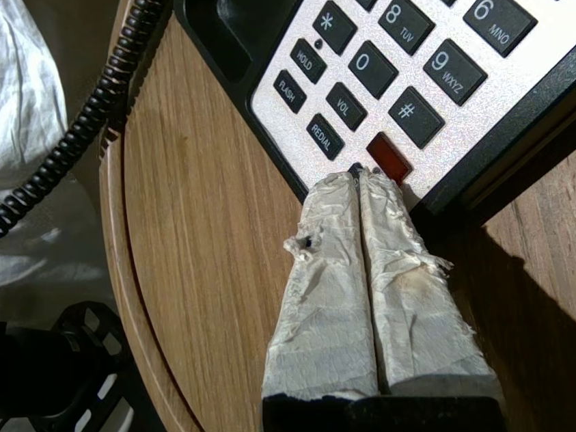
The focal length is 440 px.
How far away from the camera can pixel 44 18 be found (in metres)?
0.40

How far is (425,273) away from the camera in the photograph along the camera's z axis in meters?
0.09

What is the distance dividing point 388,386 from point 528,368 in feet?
0.32

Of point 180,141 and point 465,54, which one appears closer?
point 465,54

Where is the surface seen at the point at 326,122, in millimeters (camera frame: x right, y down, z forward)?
(13, -31, 146)

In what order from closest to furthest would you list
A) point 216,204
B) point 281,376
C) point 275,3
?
point 281,376 < point 275,3 < point 216,204

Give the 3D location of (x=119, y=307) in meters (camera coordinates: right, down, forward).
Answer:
(-0.107, 0.058, 0.286)

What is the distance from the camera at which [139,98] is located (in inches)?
10.91

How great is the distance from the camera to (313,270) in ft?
0.29

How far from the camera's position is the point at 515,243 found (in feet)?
0.46

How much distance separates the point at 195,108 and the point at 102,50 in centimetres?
28.3

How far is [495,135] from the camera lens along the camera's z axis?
10.7cm

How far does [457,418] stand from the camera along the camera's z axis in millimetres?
64

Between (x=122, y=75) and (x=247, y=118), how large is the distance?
13.2 cm

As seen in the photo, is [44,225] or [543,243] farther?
[44,225]

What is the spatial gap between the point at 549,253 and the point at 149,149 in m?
0.22

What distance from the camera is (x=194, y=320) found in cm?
24.9

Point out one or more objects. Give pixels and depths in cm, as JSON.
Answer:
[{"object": "red key", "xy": [389, 157], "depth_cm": 12.8}]
